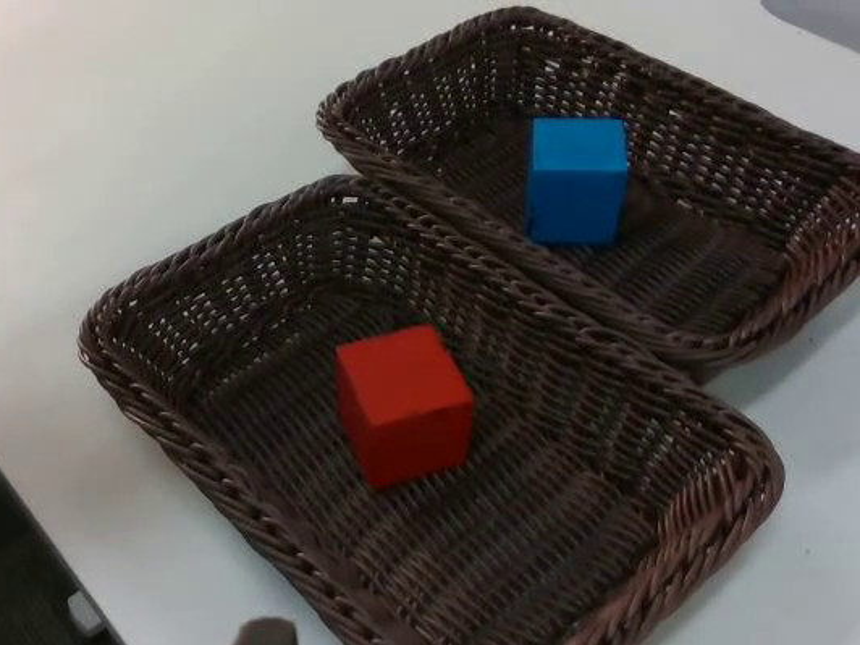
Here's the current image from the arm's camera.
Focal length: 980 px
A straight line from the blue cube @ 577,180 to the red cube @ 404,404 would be 187 mm long.
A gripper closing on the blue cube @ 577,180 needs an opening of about 52 mm.
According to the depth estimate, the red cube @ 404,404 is 429 mm from the camera.
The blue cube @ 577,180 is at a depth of 530 mm.
